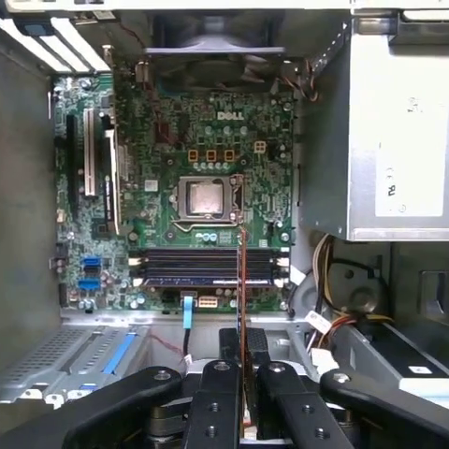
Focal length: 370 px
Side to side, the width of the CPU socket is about 1.9 in.
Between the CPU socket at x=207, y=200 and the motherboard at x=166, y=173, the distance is 2.0 in.
